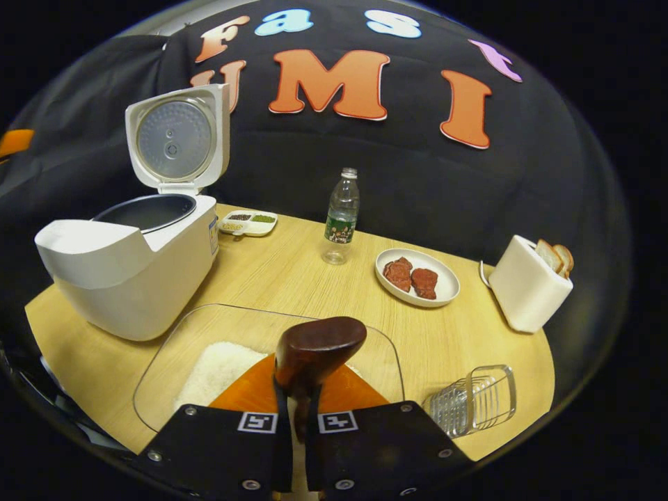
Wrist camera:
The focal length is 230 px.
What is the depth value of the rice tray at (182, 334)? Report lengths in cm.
24.6 centimetres.

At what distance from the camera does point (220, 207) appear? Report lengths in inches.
That's 29.3 inches.

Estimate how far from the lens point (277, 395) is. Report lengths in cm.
It's about 8.2 centimetres away.

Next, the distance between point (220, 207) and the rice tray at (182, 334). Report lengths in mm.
Approximately 633 millimetres.

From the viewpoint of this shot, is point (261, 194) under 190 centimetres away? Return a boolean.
True

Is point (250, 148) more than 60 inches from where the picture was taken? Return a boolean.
False

